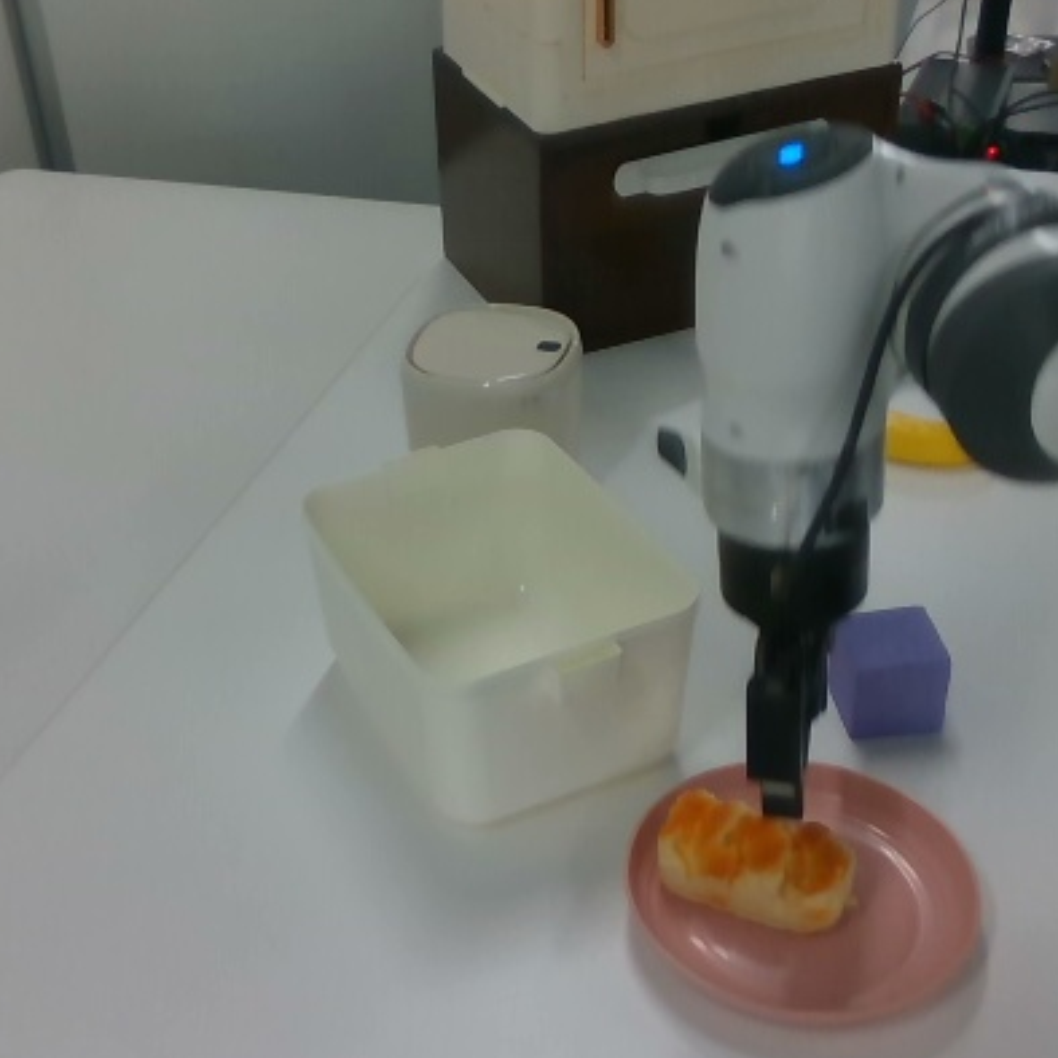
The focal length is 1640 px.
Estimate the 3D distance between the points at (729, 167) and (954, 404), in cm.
14.5
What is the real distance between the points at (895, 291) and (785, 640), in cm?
18.3
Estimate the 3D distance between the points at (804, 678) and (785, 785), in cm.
5.9
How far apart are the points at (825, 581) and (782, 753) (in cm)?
9.5
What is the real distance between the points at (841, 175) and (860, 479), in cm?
14.8
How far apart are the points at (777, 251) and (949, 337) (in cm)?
8.0
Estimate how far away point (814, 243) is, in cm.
69.4
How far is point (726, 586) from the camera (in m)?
0.831
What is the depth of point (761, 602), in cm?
81.2
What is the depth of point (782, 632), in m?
0.817
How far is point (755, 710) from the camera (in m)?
0.810
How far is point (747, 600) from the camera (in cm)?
81.8
